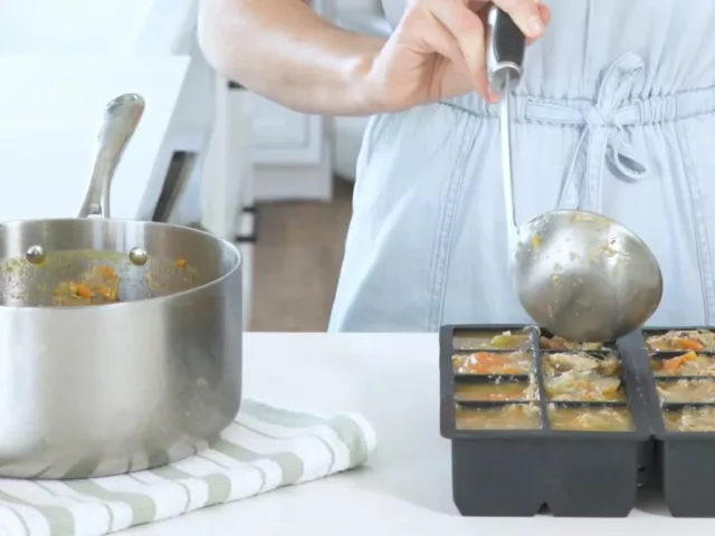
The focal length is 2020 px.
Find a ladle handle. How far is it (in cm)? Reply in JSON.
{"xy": [505, 83], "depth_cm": 117.5}
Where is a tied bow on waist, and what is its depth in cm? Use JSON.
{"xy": [598, 135], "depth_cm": 138.0}
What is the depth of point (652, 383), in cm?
109.1
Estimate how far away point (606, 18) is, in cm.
137.5
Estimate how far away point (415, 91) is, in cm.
136.1
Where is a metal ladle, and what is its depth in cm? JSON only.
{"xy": [569, 242], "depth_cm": 116.7}
